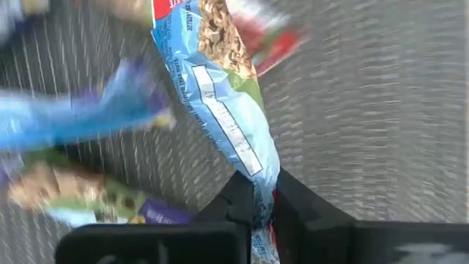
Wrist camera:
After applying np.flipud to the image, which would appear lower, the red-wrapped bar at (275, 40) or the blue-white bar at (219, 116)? The red-wrapped bar
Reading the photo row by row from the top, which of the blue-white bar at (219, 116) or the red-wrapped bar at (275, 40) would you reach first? The red-wrapped bar
